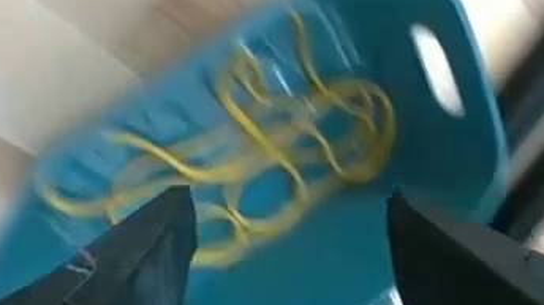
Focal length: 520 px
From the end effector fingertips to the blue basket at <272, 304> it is 0.101 m.
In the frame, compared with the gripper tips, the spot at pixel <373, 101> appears higher.
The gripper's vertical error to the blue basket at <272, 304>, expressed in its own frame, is 0.078 m down.
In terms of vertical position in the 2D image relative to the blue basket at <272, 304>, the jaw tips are further up.
